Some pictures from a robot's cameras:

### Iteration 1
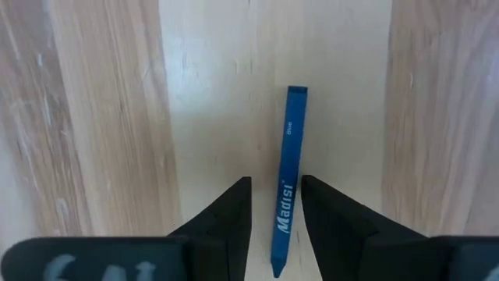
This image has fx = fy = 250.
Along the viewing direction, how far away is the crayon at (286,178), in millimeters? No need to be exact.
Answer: 104

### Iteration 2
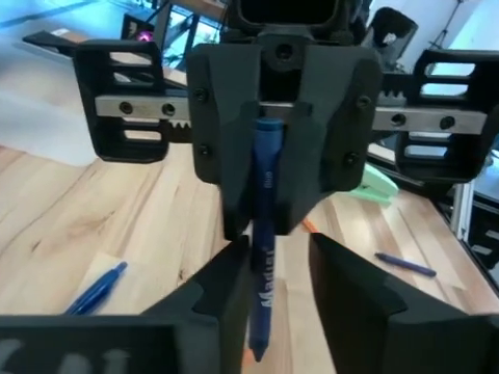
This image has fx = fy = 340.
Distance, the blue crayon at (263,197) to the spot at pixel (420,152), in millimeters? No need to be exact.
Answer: 113
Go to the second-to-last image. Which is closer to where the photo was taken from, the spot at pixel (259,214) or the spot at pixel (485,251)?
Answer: spot at pixel (485,251)
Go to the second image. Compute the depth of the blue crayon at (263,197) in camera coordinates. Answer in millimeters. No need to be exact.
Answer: 89
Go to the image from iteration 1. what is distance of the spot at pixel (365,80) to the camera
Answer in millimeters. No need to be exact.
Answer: 99
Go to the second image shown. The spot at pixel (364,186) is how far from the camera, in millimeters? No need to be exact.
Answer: 538
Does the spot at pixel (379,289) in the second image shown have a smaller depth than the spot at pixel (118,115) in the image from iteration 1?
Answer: yes
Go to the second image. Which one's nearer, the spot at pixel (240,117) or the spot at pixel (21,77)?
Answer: spot at pixel (240,117)
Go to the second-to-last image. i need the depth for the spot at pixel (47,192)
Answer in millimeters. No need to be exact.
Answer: 113
